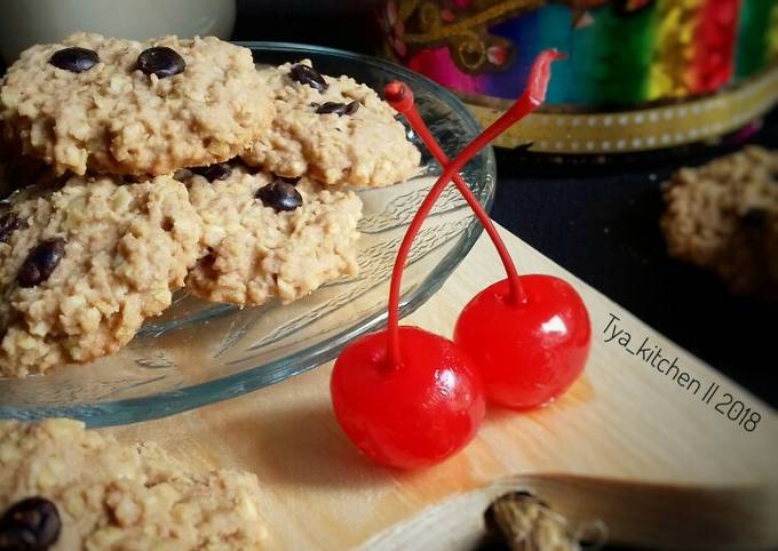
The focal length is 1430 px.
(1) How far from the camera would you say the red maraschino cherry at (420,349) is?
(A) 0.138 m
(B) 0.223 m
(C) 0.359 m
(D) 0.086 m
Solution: (B)
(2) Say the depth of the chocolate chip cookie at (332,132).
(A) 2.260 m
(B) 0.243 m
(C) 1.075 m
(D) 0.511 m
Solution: (B)
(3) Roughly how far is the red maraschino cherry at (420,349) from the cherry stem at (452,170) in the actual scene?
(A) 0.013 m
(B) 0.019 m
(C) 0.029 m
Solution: (C)
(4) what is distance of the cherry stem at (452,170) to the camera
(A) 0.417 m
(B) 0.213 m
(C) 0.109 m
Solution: (B)
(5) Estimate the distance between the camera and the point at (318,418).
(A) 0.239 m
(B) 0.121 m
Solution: (A)
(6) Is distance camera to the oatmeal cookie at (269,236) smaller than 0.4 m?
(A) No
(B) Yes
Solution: (B)
